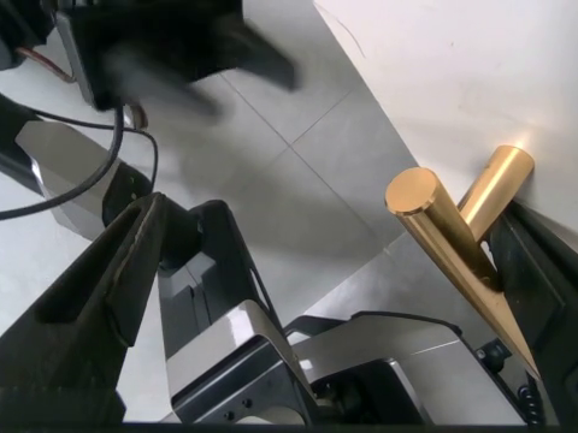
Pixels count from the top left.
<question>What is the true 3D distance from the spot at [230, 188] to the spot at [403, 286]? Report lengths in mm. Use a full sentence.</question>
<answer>The straight-line distance between the spot at [230, 188] and the spot at [403, 286] is 460 millimetres.</answer>
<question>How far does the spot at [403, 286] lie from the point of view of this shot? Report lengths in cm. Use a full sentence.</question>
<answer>The z-distance from the camera to the spot at [403, 286] is 87.3 centimetres.</answer>
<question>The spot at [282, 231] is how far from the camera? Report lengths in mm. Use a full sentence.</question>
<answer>Looking through the camera, the spot at [282, 231] is about 741 millimetres away.</answer>
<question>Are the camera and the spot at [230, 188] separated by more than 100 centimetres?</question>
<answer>nope</answer>
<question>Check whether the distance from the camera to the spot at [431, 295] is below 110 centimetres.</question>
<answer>yep</answer>
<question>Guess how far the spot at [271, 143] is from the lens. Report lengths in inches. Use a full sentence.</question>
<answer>The spot at [271, 143] lies at roughly 24.2 inches from the camera.</answer>
